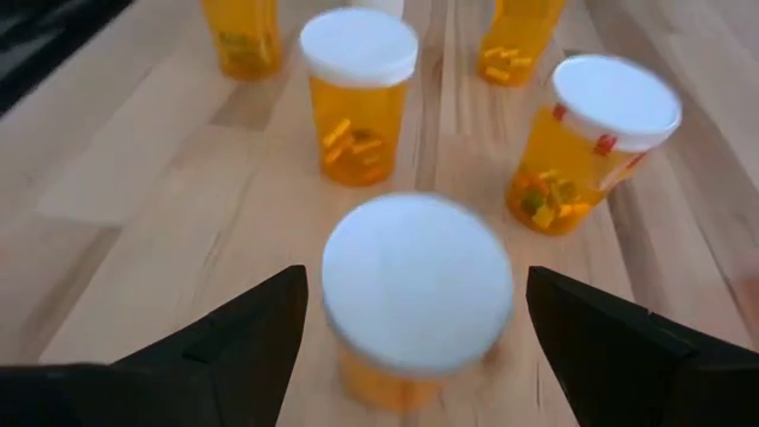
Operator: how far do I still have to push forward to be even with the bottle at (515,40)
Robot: around 153 millimetres
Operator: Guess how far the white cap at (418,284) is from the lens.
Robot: around 87 millimetres
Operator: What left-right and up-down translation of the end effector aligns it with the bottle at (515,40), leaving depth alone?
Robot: 65 millimetres right, 73 millimetres up
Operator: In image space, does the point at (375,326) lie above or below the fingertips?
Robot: below
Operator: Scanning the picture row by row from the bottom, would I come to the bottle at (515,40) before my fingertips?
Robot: no
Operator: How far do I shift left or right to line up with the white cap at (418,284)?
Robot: 3 millimetres left
